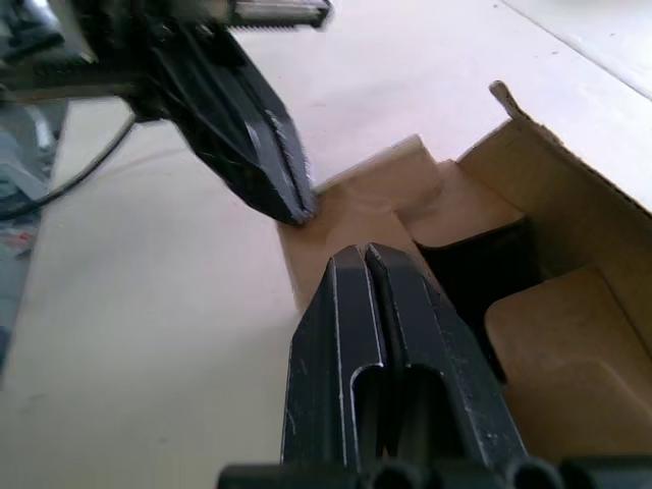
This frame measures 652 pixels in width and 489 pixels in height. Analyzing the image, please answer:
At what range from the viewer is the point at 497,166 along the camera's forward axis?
0.373 feet

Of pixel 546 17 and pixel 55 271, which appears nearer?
pixel 55 271

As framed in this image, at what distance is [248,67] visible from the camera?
131 mm

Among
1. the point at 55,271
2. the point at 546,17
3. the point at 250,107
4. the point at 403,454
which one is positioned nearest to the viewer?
the point at 403,454

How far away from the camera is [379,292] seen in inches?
3.06

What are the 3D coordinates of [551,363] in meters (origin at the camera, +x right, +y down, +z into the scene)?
(0.047, 0.025, 0.083)

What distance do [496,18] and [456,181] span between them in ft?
0.86

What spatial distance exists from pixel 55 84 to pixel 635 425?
16.8 centimetres

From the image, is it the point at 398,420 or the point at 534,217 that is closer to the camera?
the point at 398,420

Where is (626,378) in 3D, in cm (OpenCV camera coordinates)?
(6.1, 2.8, 8.0)

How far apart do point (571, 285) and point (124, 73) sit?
0.14m

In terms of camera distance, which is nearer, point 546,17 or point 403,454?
point 403,454

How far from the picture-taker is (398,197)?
0.12 m

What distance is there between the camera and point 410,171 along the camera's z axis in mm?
125

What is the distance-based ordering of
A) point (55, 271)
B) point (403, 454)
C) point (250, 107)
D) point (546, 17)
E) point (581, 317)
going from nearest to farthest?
point (403, 454) → point (581, 317) → point (250, 107) → point (55, 271) → point (546, 17)

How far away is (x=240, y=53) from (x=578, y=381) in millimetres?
130

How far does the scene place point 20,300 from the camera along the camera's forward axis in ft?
0.62

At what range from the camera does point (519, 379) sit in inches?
3.23

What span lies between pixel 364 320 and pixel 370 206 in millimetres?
61

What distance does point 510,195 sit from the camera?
0.366 feet

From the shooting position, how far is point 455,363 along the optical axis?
61mm

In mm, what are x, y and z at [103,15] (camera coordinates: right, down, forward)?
(-70, -71, 123)

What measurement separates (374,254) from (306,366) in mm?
41
